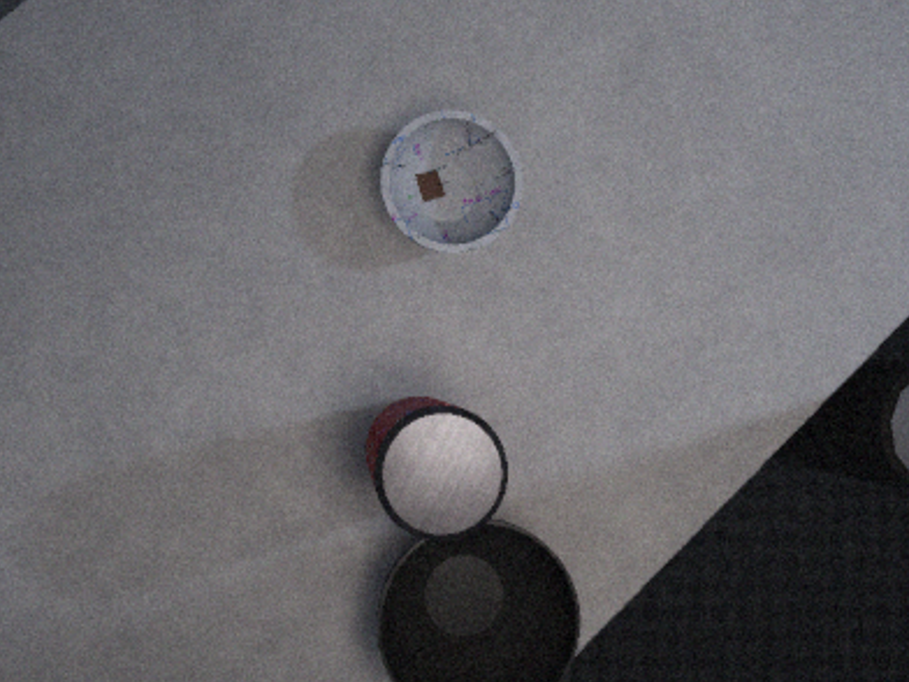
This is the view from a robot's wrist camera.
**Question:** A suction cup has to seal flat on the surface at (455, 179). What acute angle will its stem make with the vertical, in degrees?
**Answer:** 2°

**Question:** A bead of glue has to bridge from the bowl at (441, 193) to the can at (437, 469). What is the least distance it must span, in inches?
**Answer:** 3 in

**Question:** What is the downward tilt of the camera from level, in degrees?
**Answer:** 82°

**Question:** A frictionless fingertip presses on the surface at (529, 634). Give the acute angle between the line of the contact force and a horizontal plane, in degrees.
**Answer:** 36°

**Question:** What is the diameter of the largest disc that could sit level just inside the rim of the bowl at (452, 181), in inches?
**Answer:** 3 in

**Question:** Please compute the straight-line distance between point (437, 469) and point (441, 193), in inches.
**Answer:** 8 in

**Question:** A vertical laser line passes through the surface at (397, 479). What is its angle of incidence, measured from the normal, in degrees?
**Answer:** 0°

